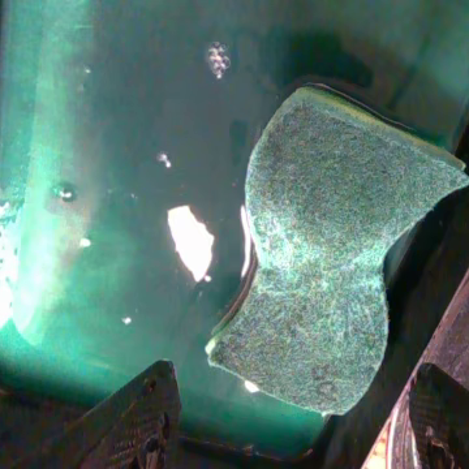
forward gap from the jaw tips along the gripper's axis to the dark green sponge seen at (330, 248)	6.4 centimeters
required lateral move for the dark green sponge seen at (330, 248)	Right
